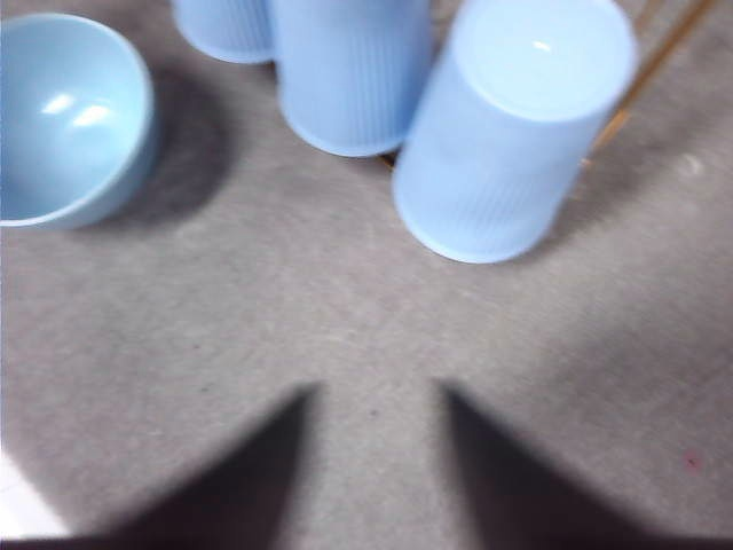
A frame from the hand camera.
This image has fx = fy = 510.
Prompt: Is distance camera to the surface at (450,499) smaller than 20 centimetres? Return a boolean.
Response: False

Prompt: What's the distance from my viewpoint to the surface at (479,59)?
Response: 16.1 centimetres.

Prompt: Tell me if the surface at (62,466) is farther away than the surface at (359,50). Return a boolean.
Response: True

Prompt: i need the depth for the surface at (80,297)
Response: 30.0 centimetres.

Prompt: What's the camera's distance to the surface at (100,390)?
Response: 28.7 centimetres.

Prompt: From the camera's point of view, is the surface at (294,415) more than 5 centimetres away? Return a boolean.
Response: True

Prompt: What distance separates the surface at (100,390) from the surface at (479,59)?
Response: 25.9 centimetres.

